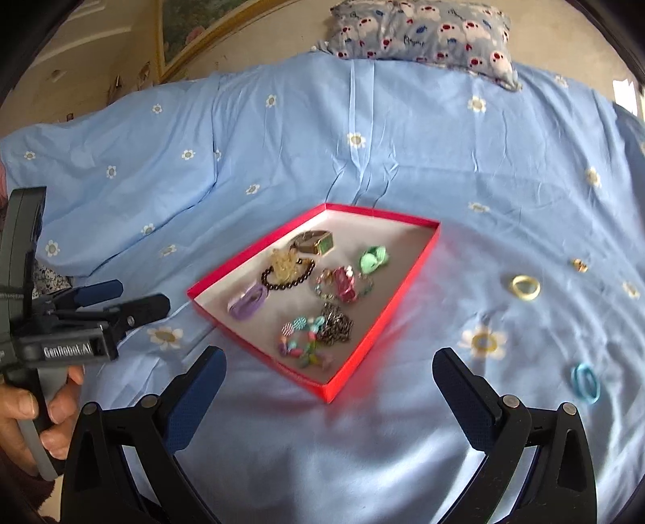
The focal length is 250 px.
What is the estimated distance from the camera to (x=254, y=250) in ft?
1.099

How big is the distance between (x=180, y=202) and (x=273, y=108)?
0.416 metres

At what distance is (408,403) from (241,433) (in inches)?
4.66

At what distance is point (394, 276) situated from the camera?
0.276 m

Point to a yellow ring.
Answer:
[525,286]

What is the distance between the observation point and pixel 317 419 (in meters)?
0.149

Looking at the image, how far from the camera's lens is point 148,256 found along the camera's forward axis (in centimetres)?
47.1

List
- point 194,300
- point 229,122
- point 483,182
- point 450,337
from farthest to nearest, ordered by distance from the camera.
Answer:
1. point 229,122
2. point 483,182
3. point 194,300
4. point 450,337

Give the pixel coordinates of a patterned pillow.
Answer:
(423, 31)

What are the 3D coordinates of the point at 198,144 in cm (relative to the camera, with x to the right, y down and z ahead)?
(-47.3, -48.3, 72.9)

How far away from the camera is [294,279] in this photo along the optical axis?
0.300 meters

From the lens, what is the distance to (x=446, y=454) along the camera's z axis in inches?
4.22

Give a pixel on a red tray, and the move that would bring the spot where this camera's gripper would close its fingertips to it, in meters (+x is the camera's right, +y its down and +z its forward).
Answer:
(386,310), offset (0.049, -0.007, 0.079)

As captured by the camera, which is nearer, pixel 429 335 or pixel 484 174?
pixel 429 335

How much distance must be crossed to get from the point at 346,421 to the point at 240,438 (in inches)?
2.95

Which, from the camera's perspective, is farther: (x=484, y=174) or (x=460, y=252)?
(x=484, y=174)

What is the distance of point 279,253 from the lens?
0.992 ft

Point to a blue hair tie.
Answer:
(585,382)

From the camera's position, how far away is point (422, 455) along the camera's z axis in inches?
4.36

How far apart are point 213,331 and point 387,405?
19.0 cm

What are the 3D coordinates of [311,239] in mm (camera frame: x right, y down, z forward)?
(-26, -57, 379)

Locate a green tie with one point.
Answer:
[373, 258]

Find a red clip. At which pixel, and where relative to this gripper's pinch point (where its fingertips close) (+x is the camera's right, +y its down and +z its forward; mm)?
[345,284], offset (17, -28, 129)
